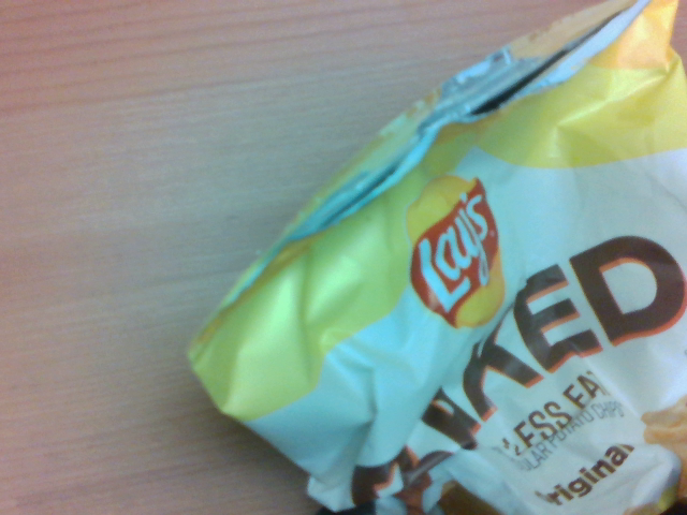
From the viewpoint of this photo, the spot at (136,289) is 13 cm away.
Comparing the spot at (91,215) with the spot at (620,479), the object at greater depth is the spot at (91,215).
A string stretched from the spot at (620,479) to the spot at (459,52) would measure 8 cm.
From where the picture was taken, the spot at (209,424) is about 13 cm away.
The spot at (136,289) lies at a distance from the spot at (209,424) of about 3 cm.
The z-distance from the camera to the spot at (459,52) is 13 cm.
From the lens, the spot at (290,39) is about 13 cm away.
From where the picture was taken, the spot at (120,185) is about 13 cm away.
